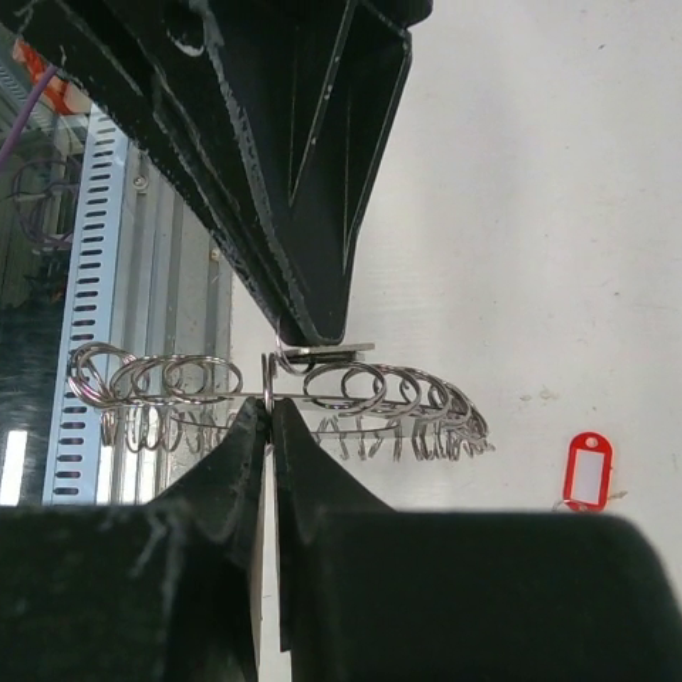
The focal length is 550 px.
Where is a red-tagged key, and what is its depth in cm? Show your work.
Pixel: (588, 472)
Endpoints: (566, 470), (610, 474)
Span in pixels = sqrt((610 - 566)^2 + (474 - 470)^2) = 44 px
Physical span: about 2.4 cm
Distance from the camera = focal length * physical span / span in pixels = 550 * 2.4 / 44 = 30.0 cm
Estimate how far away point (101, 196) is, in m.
0.440
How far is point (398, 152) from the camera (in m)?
0.404
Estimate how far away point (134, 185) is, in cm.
43.6
